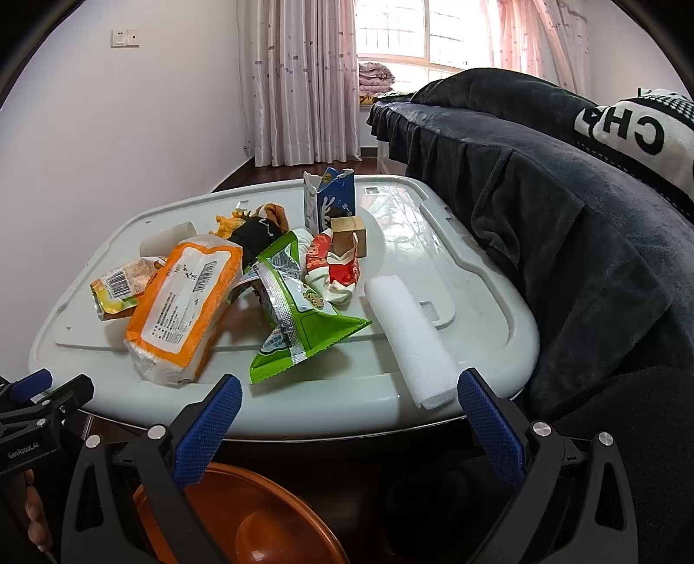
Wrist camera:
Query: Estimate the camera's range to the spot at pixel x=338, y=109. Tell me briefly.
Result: Roughly 1559 mm.
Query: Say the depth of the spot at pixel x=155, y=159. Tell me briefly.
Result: The spot at pixel x=155, y=159 sits about 750 mm away.
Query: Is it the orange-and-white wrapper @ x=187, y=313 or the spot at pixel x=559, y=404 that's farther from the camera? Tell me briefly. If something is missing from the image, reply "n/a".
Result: The orange-and-white wrapper @ x=187, y=313 is further away.
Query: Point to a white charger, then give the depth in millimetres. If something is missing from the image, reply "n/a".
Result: n/a
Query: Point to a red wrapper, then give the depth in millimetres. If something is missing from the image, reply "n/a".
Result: x=336, y=269, 225 mm
